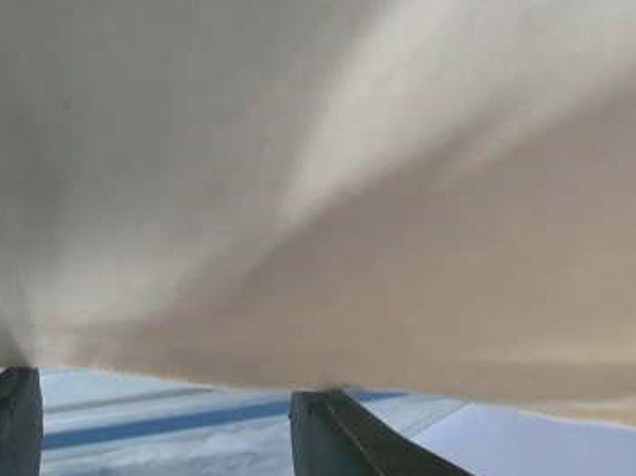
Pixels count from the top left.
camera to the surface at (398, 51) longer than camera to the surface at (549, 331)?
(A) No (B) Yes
A

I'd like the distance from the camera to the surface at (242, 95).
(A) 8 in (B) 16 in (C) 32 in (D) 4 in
D

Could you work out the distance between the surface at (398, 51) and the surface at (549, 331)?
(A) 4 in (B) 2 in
A

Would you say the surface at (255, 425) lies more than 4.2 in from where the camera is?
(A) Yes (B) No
A

